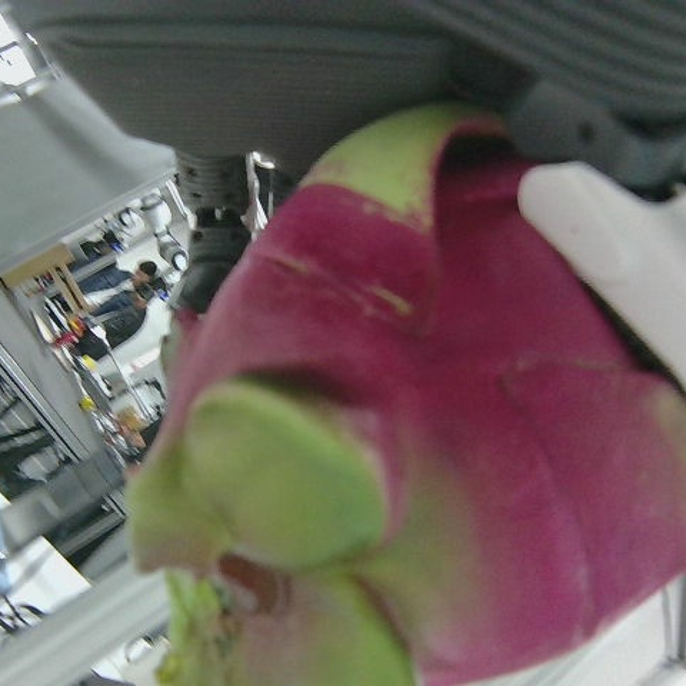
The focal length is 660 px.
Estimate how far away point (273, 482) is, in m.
0.083
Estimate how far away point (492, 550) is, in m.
0.085
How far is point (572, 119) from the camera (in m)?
0.077
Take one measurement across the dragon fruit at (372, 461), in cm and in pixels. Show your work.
Real size ≈ 7.9 cm
Edges: (172, 608), (595, 300)
Apparent size = √((595 - 172)² + (608 - 300)²) = 523 px
